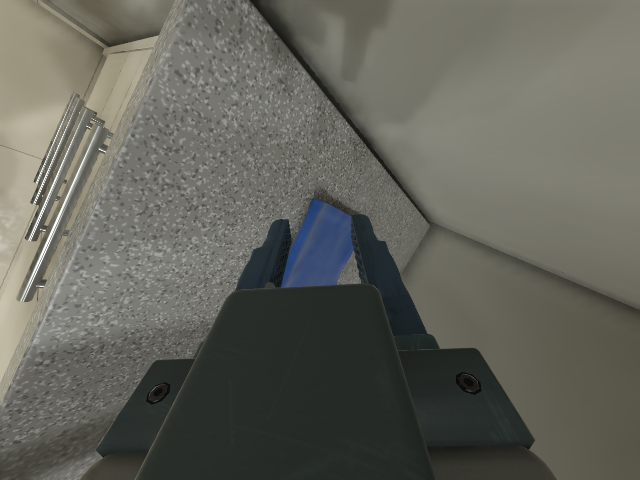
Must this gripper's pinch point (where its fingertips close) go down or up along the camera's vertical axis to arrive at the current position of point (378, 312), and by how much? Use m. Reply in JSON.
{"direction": "down", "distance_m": 0.020}

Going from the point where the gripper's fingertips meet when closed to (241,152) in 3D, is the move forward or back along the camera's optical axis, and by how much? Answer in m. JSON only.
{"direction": "forward", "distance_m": 0.063}

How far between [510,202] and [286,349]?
1.160ft

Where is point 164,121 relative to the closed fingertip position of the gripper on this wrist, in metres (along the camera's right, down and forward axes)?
(-0.114, -0.079, 0.015)

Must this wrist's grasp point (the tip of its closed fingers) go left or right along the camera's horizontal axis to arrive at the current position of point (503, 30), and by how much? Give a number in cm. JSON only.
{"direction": "right", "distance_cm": 9.0}

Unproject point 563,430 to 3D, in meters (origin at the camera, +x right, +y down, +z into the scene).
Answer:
(0.423, 0.331, 0.436)

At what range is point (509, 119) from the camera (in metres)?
0.18

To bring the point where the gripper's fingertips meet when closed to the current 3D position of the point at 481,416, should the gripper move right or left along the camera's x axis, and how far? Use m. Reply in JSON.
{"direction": "right", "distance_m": 0.030}

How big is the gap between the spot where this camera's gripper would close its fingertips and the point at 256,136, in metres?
0.13

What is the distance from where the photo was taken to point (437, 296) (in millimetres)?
600

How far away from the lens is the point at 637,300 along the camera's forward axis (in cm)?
38.2

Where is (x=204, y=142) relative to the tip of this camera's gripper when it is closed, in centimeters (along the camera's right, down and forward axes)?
(-9.6, -7.3, 3.9)

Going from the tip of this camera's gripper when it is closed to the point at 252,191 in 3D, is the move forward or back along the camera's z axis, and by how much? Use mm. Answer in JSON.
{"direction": "forward", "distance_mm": 89}

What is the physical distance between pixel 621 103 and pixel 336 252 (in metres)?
0.31

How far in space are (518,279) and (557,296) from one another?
0.06 m

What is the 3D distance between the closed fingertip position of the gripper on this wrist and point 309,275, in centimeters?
21.3

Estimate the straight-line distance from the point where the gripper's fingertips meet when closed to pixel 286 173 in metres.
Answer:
0.13

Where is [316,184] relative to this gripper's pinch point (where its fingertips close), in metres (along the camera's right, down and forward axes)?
(-0.005, -0.061, 0.144)

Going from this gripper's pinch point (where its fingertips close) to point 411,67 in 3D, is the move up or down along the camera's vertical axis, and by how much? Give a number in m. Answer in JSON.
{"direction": "up", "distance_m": 0.115}

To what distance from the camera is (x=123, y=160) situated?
17.8cm
